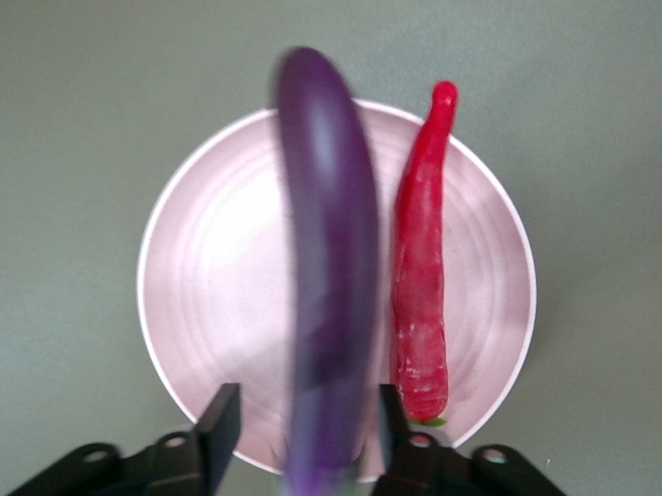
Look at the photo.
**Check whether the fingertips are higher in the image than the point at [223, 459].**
Yes.

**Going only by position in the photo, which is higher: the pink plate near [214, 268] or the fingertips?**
In the photo, the pink plate near [214, 268] appears higher than the fingertips.

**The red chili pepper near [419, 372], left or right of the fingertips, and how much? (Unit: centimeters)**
5.2 centimeters right, more or less.

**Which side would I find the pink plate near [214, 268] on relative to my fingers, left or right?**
From what I can see, left.

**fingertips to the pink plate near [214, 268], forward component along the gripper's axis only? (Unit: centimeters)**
About 5.7 centimeters along the axis.

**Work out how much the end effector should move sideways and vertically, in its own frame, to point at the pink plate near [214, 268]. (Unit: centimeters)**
Go 5.4 centimeters left and 4.9 centimeters up.

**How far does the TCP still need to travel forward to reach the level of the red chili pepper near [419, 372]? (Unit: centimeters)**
About 3.0 centimeters, forward only.

